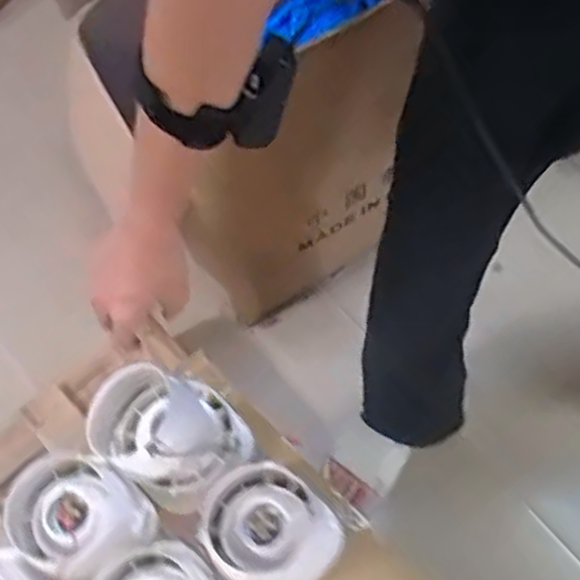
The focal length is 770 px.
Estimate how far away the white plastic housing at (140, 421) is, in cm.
86.5
